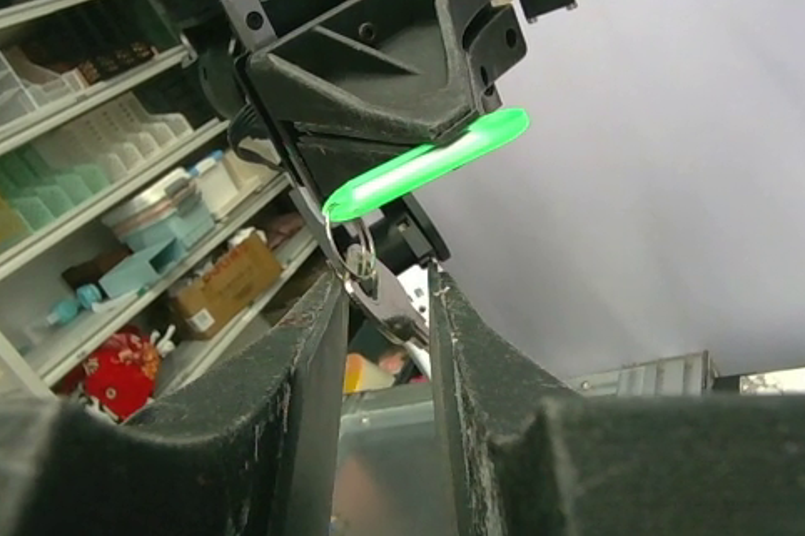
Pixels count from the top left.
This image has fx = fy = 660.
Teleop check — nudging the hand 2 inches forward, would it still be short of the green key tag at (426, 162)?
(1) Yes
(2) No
2
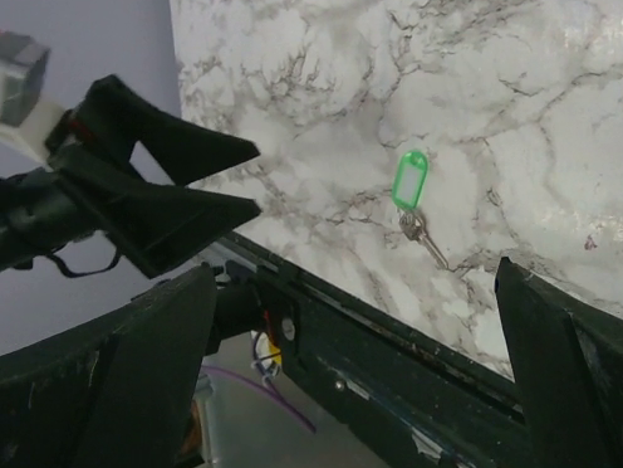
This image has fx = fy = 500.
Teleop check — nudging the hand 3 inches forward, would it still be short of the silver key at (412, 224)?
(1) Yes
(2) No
1
